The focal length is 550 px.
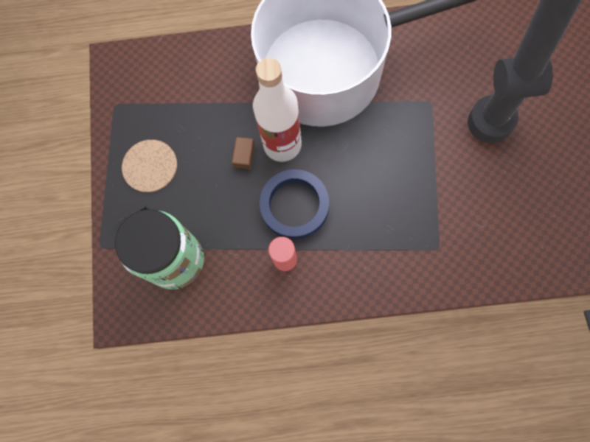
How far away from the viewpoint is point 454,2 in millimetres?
776

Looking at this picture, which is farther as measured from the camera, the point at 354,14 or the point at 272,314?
the point at 354,14

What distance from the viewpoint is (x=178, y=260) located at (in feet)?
2.322

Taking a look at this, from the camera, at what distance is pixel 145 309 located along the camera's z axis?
2.690 ft

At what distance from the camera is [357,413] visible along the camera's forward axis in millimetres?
1478

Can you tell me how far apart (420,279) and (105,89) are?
23.41 inches

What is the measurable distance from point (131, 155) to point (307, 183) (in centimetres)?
28.6

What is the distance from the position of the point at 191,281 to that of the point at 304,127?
0.300 m

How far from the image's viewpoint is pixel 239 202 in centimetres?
85.2

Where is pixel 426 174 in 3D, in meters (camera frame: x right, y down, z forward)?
(0.203, -0.071, 0.848)

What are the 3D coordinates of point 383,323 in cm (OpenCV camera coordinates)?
(24.7, 28.6, 153.3)

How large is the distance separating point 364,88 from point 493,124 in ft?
0.665

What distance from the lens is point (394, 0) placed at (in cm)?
178.4

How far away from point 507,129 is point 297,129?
12.45 inches

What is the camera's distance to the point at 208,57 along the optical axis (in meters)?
0.919

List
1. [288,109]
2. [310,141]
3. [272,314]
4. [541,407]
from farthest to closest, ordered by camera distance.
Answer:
[541,407]
[310,141]
[272,314]
[288,109]

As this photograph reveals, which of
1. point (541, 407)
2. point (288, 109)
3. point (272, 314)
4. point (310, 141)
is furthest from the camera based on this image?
point (541, 407)

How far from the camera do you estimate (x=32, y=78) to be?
177.7cm

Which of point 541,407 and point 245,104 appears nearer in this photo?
point 245,104

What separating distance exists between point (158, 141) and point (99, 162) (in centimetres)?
10.1

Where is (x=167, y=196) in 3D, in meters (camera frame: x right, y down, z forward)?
(-0.200, -0.039, 0.860)

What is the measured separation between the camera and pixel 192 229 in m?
0.845

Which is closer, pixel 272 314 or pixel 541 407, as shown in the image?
pixel 272 314
